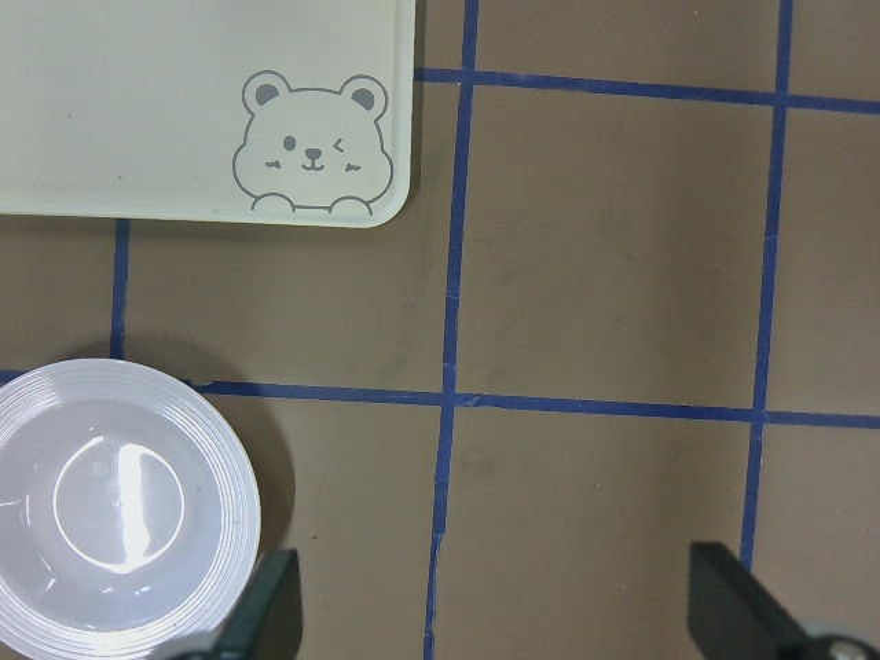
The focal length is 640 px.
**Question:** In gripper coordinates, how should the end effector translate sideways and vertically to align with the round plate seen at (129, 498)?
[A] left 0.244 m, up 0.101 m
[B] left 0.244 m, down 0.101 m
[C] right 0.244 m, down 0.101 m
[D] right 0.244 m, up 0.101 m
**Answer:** B

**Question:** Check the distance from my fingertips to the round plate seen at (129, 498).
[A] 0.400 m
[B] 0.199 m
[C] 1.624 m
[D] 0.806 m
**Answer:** A

